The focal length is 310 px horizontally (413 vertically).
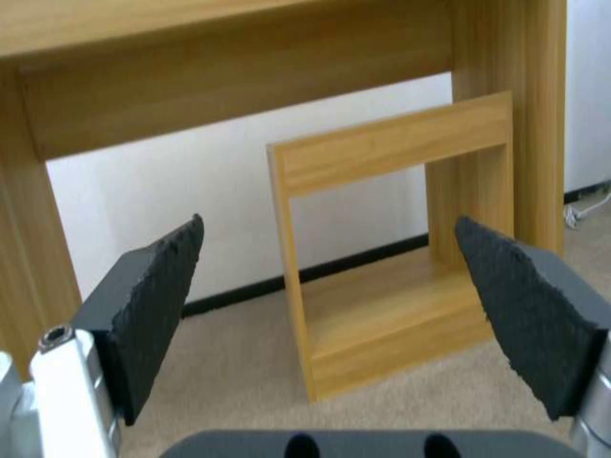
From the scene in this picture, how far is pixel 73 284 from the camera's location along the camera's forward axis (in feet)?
3.056

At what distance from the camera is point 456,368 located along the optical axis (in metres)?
0.752

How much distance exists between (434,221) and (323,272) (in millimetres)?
483

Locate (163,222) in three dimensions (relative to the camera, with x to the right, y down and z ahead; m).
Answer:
(-0.568, -0.025, 1.224)

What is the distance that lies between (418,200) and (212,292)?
953 millimetres

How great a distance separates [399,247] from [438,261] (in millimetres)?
335

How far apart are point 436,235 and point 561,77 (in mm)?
505

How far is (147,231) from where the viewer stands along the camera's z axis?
3.994 feet

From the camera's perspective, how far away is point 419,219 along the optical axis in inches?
54.35

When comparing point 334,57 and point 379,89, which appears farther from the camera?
point 379,89

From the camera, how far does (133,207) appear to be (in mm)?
1198

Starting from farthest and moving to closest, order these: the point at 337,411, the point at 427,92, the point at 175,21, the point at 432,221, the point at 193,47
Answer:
the point at 427,92, the point at 432,221, the point at 193,47, the point at 337,411, the point at 175,21

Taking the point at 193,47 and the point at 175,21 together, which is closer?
the point at 175,21

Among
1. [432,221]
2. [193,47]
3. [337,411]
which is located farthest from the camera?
[432,221]

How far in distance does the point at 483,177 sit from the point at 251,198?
837mm

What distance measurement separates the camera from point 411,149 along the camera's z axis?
709 millimetres

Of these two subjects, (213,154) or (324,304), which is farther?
(213,154)

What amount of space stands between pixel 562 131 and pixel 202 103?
37.12 inches

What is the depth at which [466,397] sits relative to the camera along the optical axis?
2.204ft

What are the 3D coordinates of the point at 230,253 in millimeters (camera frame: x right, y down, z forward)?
(-310, 72, 1282)

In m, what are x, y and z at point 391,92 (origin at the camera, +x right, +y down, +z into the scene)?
(0.369, -0.442, 1.294)

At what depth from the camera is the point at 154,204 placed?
121.0cm

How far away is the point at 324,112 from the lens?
4.147 feet
